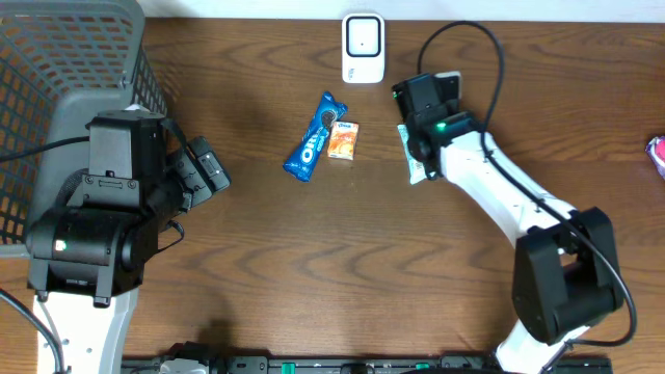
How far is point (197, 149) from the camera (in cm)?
55.3
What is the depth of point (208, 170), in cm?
55.4
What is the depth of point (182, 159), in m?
0.529
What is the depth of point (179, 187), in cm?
51.9
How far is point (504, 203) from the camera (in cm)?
51.2
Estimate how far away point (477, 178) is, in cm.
55.5
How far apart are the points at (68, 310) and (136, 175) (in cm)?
12.3
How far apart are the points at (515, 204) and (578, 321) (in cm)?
13.0
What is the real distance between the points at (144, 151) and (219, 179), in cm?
14.0
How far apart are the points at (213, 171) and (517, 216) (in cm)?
34.0
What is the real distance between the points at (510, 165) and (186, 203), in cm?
37.5
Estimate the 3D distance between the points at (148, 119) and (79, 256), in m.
0.129
